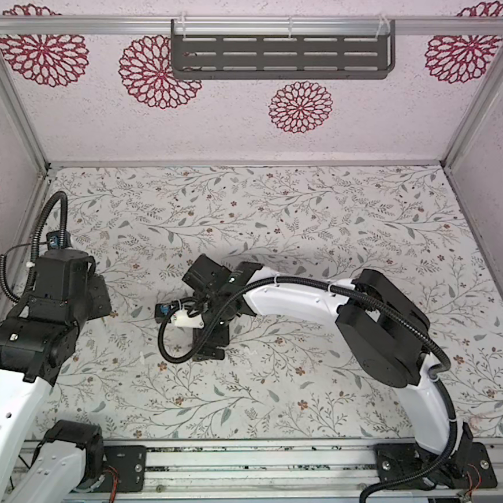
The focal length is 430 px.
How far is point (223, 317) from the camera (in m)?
0.78
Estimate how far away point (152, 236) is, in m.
1.08
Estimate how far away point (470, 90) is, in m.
1.10
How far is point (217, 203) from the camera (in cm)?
115.1
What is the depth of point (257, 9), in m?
0.94
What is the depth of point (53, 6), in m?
0.93
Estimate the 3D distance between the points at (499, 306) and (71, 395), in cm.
93.1
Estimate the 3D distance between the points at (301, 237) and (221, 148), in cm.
36.0
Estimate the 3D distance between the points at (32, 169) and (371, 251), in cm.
96.0
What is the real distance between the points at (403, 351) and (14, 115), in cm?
104.7
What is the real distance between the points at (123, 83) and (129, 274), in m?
0.47
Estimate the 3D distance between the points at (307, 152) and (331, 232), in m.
0.28
